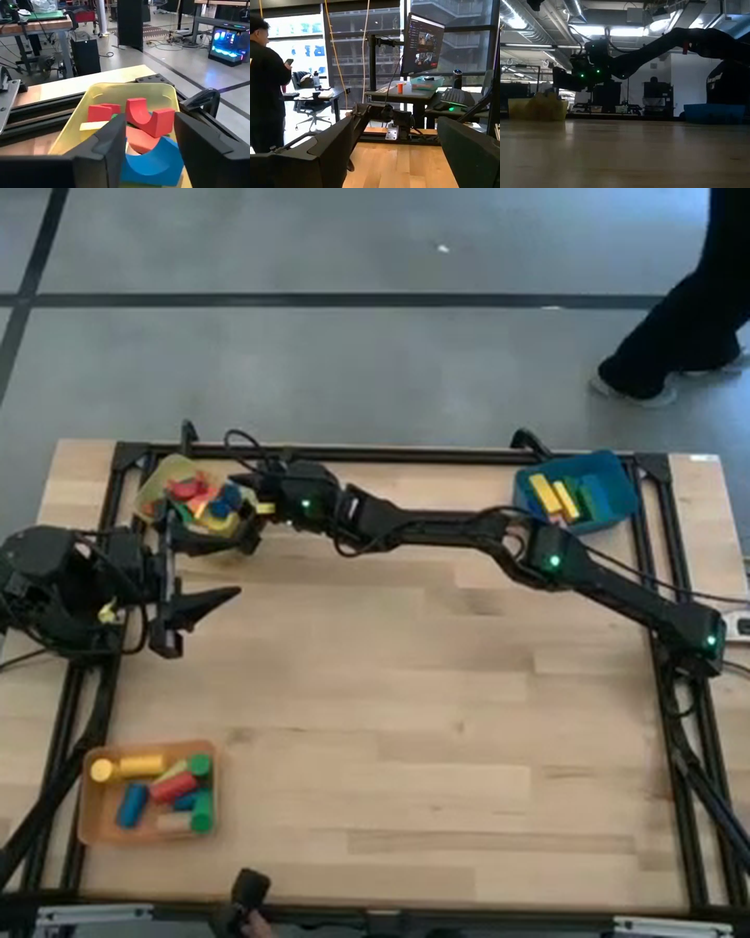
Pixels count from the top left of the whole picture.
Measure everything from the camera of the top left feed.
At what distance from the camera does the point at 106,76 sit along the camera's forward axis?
43.7 centimetres

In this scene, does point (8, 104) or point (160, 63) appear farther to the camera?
point (160, 63)

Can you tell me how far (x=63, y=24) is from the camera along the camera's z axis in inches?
54.75

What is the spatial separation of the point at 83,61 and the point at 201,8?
253.9 centimetres

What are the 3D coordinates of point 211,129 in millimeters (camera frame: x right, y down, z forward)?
(41, 17, 79)

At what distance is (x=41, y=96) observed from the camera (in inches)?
14.73

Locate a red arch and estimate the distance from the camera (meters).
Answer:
[148,119], 0.201 meters

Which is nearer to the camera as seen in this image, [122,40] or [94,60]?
[94,60]

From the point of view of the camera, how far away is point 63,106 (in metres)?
0.31

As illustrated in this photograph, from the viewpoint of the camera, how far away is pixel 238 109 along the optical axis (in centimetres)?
158.1

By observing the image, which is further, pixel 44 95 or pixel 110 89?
pixel 44 95

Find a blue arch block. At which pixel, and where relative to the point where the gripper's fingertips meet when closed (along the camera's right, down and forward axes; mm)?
(148, 164), offset (3, 36, 21)

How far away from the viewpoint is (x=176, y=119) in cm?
9.9

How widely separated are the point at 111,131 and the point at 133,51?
3191 mm

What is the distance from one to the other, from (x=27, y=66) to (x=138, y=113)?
2635mm

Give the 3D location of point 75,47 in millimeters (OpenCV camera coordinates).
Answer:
(-533, -495, 1844)

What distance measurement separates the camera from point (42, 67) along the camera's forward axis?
2.23 meters

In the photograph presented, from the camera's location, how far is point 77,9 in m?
3.63

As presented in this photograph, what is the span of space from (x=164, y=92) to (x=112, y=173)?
0.19m
